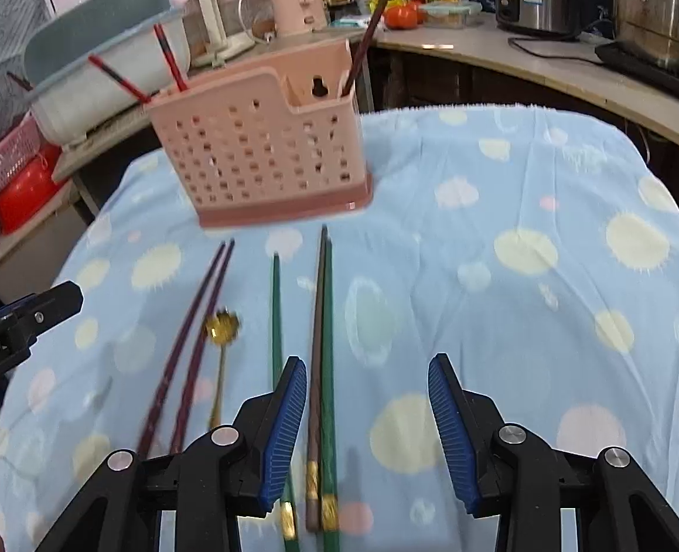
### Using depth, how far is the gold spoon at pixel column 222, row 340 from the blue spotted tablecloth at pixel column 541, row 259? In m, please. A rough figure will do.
approx. 0.24 m

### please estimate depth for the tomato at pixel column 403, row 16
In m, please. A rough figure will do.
approx. 0.78 m

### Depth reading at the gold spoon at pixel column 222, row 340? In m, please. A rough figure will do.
approx. 0.26 m

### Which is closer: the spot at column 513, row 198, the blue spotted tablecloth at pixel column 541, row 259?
the blue spotted tablecloth at pixel column 541, row 259

